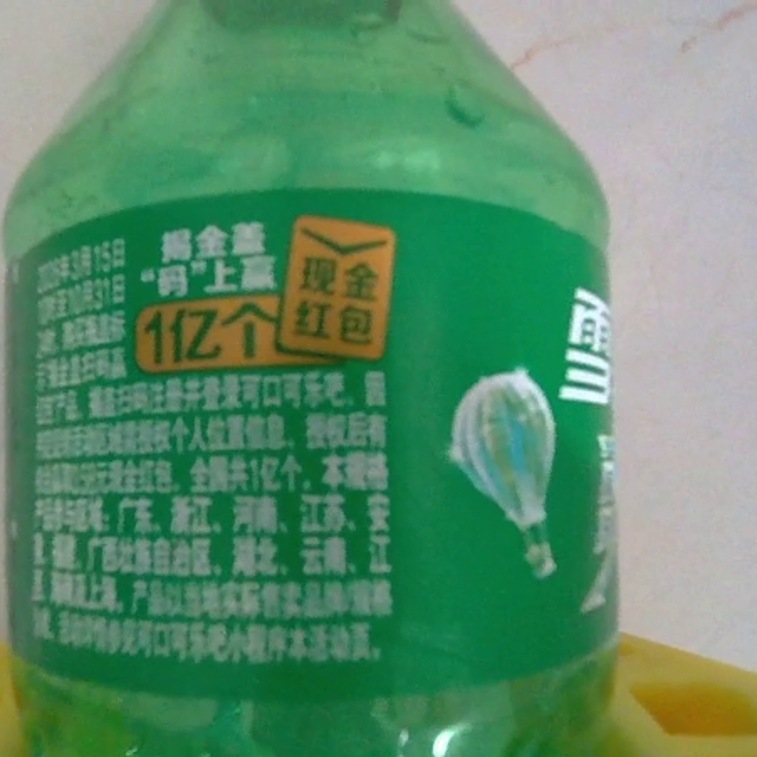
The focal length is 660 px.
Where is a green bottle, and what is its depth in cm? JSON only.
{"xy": [313, 502], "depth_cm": 5.3}
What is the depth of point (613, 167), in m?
0.112
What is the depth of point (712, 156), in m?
0.114
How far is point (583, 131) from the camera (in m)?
0.112
